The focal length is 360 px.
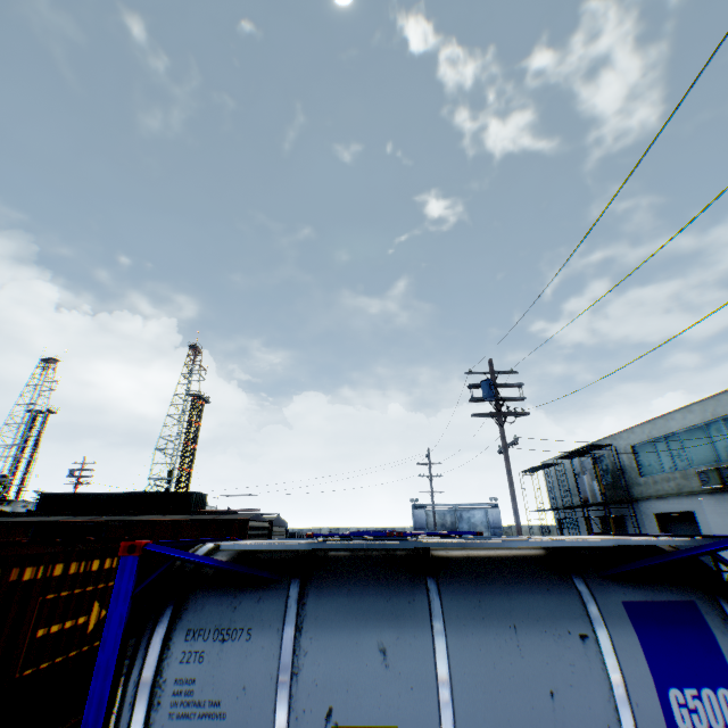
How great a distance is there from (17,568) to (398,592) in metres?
5.56

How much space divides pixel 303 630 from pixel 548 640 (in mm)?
2459

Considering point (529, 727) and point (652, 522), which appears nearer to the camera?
point (529, 727)

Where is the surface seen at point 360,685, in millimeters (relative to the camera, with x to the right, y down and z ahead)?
(-38, 3045, 3449)

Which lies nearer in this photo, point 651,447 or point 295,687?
point 295,687

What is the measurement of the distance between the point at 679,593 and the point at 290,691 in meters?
4.15

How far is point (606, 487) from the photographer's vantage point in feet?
101

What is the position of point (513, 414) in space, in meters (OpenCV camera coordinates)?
(6.20, 2.10, 15.08)

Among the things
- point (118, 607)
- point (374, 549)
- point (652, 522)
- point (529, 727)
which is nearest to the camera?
point (529, 727)

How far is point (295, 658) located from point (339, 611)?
57 centimetres

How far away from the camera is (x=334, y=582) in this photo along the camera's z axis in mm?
4066

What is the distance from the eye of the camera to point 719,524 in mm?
21031

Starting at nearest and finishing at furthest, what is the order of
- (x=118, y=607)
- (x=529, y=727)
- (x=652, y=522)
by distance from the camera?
(x=529, y=727) → (x=118, y=607) → (x=652, y=522)

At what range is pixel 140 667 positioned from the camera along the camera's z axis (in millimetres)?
3555

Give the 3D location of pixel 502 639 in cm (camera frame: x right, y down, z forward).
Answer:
(138, 275, 363)

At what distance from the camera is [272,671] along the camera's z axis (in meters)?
3.52

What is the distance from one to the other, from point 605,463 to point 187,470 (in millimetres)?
60853

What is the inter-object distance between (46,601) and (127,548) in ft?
11.3

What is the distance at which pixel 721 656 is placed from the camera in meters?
3.52

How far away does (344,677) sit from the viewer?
3480 mm

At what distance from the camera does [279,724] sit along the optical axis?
3.33 metres

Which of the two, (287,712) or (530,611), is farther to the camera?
(530,611)

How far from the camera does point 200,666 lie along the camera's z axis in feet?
11.6
